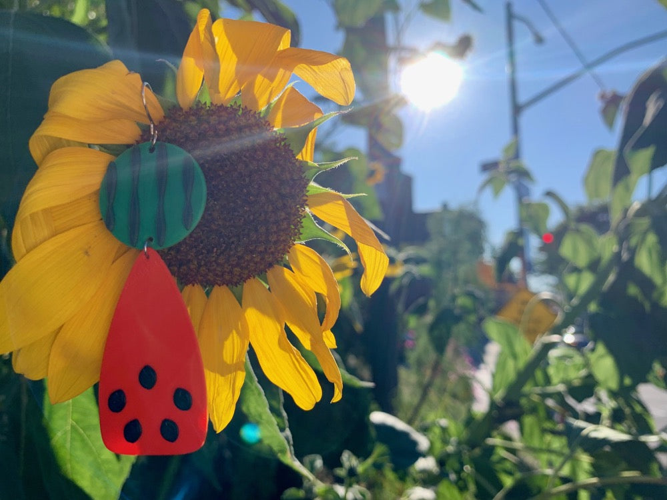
**Question:** How much does the red watermelon earring measure along its longest side? (Unit: centimeters)
**Answer:** Around 7.7 centimetres

**Question:** Tell me if the teal green disc charm seen at (153,195) would slide into a 4.5 centimetres opening without touching the sides.
**Answer:** Yes

**Question:** Does the sunflower center measure wider than 2 centimetres across?
**Answer:** Yes

**Question:** In this picture, how far from the camera is the sunflower center? (Unit: centimeters)
**Answer:** Around 16.5 centimetres

**Question:** how long is the earring wire loop actually, not in the image
(Unit: centimeters)
**Answer:** Around 1.5 centimetres

